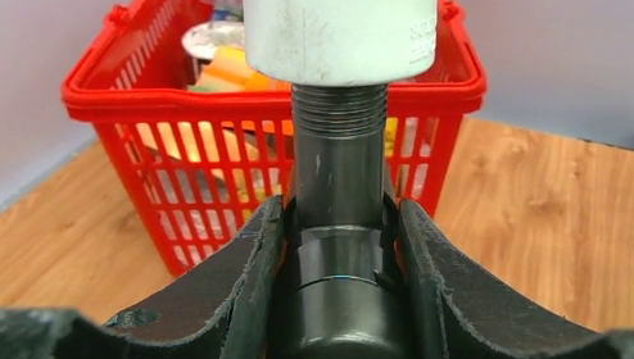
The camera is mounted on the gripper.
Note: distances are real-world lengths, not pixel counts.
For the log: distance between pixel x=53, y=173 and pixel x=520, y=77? Roughly 65.5 centimetres.
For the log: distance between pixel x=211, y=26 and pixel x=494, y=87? Roughly 43.7 centimetres.
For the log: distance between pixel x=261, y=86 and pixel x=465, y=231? Roughly 29.0 centimetres.
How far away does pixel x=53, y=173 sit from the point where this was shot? Roughly 73.0 centimetres from the viewpoint.
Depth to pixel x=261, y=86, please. The depth is 47.7 centimetres.
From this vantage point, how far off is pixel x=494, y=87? About 81.7 centimetres.
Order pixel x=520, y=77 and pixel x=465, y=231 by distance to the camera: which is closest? Pixel x=465, y=231 is the nearer one.
